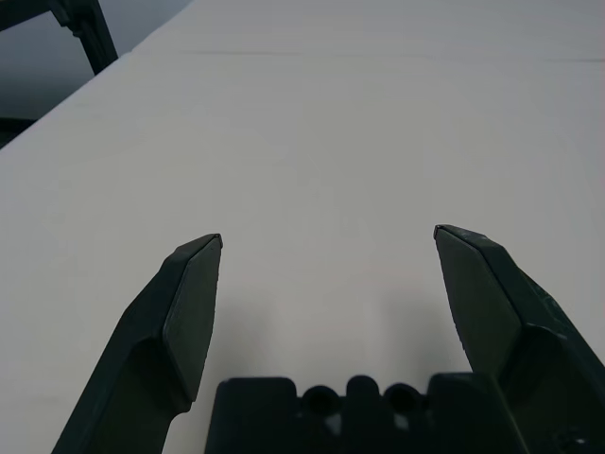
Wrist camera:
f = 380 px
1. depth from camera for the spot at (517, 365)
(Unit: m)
That's 0.078 meters.
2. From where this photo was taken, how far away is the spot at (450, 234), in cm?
Approximately 11.3 centimeters.
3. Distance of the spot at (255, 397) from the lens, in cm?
Roughly 6.3 centimeters from the viewpoint.
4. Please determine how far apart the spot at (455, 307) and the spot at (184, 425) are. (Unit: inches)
I get 4.1 inches.
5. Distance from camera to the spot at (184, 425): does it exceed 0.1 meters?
yes
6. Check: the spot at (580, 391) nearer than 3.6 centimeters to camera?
no
